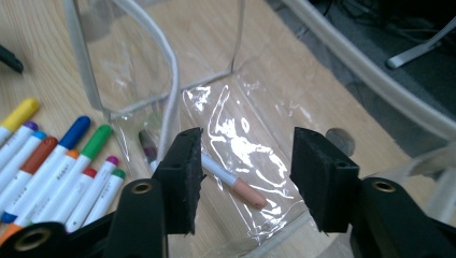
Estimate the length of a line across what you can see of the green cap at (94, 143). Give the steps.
Physical size: about 4.5 cm
Edges: (86, 156), (108, 126)
Apparent size = sqrt((108 - 86)^2 + (156 - 126)^2) = 37 px
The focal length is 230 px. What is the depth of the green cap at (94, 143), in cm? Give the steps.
Distance = focal length * physical size / apparent size = 230 * 4.5 / 37 = 28.0 cm
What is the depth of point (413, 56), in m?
1.454
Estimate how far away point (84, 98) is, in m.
0.321
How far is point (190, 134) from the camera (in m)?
0.100
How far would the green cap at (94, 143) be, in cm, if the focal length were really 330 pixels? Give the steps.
Distance = focal length * physical size / apparent size = 330 * 4.5 / 37 = 40.1 cm
